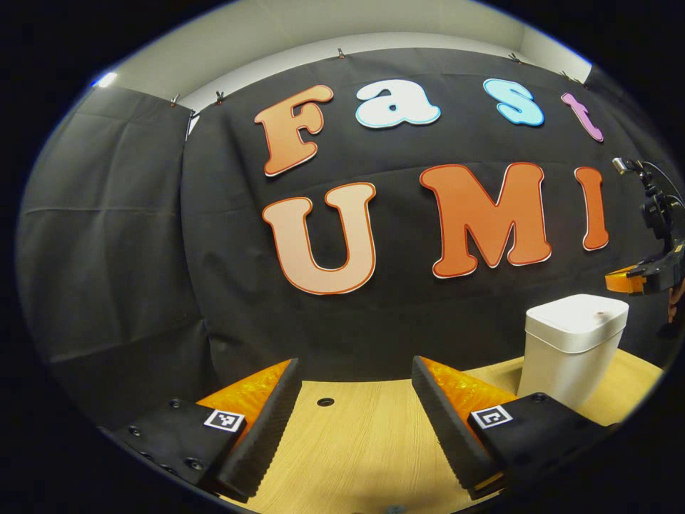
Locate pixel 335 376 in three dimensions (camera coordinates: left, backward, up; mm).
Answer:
(28, -676, -459)

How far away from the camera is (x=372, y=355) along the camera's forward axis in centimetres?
62.8

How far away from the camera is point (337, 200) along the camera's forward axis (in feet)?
2.02

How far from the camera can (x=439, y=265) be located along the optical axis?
54.7 centimetres

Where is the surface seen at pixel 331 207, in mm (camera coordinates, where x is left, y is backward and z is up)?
(32, -626, 158)

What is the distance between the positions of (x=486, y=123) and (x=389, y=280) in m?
0.60

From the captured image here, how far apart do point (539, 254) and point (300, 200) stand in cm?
71.4

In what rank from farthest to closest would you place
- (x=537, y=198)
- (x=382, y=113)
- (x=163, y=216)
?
(x=163, y=216) → (x=382, y=113) → (x=537, y=198)

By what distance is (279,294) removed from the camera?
2.357ft

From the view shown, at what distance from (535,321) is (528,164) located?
18.76 inches

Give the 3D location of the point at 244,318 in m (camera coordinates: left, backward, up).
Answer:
(0.341, -0.710, -0.238)

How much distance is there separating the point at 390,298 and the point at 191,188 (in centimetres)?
87.4

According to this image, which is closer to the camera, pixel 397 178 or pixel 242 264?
pixel 397 178

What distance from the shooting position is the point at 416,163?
0.54 meters

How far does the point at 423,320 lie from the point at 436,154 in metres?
0.51

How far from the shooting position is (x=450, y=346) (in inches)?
21.94

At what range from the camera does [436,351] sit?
570mm

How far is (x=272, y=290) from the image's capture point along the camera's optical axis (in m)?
0.72

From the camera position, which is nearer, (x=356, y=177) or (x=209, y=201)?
(x=356, y=177)

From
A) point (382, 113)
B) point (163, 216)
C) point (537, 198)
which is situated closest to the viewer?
point (537, 198)

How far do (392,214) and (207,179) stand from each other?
71.5 cm

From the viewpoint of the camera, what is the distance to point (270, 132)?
26.92 inches

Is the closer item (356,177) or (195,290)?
(356,177)
